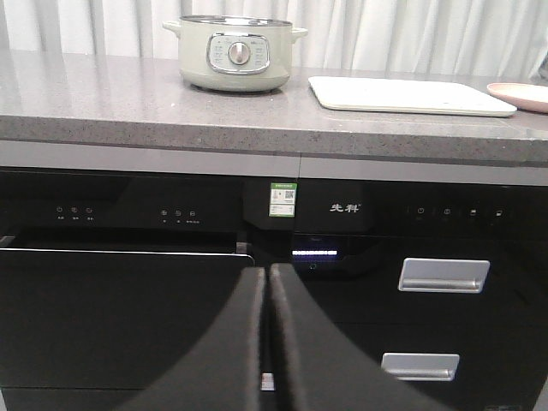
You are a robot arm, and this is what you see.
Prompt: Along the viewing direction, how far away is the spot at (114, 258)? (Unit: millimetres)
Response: Somewhere near 740 millimetres.

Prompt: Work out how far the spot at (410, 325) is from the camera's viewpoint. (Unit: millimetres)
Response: The spot at (410, 325) sits about 843 millimetres away.

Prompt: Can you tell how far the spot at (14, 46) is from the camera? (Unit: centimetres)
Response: Roughly 118.8 centimetres from the viewpoint.

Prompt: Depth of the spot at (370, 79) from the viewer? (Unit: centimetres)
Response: Looks like 111.0 centimetres.

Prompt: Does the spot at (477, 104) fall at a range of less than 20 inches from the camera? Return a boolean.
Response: False

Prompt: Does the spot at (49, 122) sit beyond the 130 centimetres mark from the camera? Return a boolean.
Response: False

